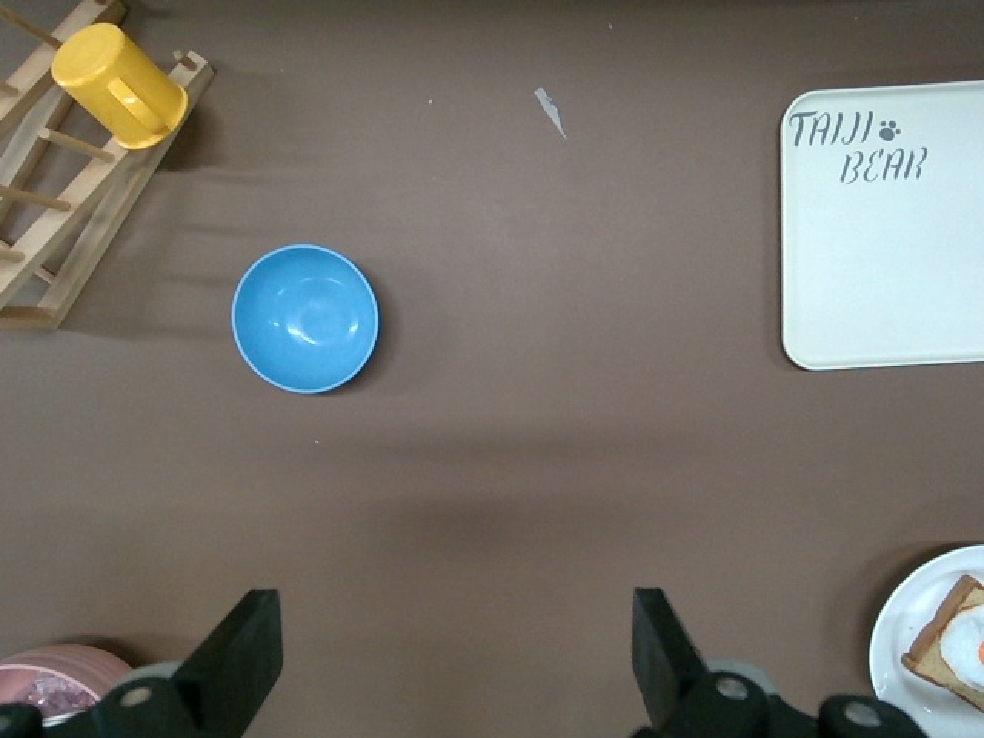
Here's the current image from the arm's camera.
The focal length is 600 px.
Prompt: Trimming one side off the image so that the round white plate @ (941, 714) stays in, which side goes, the right or left?
Response: left

Prompt: Suppose the picture is shown in a mirror. Does the blue bowl @ (305, 314) then appear on the right?
Response: yes

